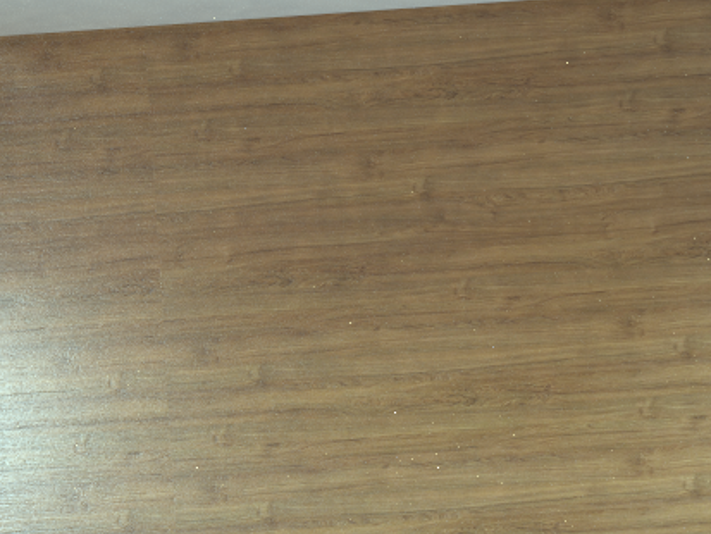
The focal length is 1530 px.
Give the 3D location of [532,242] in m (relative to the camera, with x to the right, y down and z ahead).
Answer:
(0.92, -0.13, 7.91)

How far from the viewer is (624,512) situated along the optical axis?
7699mm

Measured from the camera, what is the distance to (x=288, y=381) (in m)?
7.94

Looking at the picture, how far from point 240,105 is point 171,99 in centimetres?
36

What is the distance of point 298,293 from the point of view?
7.99m

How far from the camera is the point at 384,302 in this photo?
7.94 meters

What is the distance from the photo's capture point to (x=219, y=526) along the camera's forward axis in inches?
310

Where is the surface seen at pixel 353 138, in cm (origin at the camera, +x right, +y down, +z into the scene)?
(0, -66, 806)

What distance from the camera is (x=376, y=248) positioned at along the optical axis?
7979 mm

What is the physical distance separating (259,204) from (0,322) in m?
1.48

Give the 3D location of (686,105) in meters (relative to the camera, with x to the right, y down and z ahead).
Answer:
(1.71, -0.83, 7.92)

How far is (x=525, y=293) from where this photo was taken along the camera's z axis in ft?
25.9

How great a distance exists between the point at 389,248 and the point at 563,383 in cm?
114

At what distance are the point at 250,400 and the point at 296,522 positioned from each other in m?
0.68

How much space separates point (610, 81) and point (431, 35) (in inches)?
37.7

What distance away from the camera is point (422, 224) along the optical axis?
26.1 ft

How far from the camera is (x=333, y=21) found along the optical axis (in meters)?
8.14

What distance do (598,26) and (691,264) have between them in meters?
1.32
